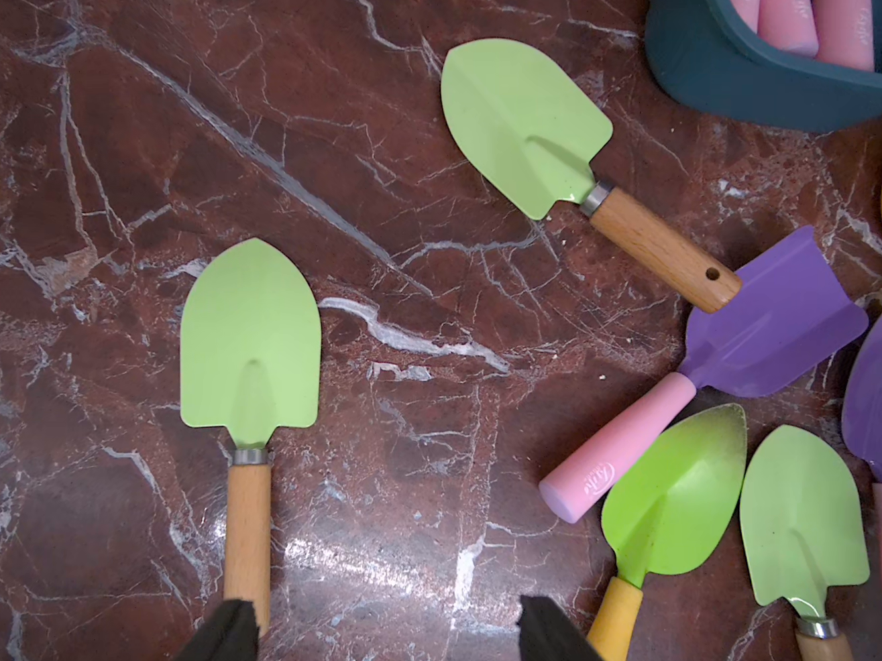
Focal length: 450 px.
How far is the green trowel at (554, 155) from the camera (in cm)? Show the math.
Actual size ≈ 18.9 cm
Edges: (452, 49), (702, 309)
Size in pixels = √((702 − 452)² + (309 − 49)²) = 361 px
Distance = focal length × actual size / size in pixels = 450 × 18.9 / 361 = 23.6 cm
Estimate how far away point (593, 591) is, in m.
0.267
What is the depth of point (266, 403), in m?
0.248
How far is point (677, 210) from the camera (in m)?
0.264
